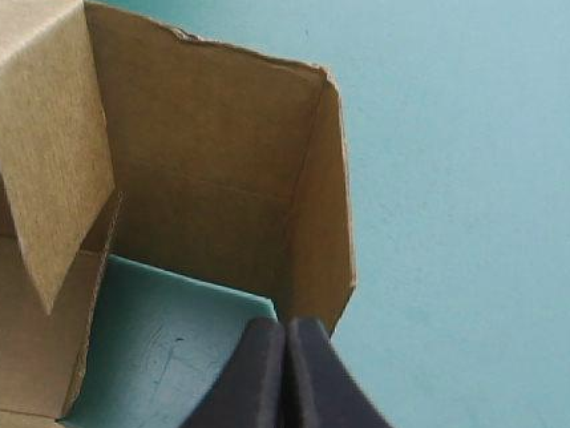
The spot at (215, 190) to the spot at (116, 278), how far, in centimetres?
10.8
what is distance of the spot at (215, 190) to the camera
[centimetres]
33.1
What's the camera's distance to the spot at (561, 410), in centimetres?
40.0
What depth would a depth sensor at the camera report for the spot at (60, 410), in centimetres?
35.0
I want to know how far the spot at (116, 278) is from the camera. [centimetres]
39.8
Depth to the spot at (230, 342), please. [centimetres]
39.1
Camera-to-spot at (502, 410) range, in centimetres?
39.5
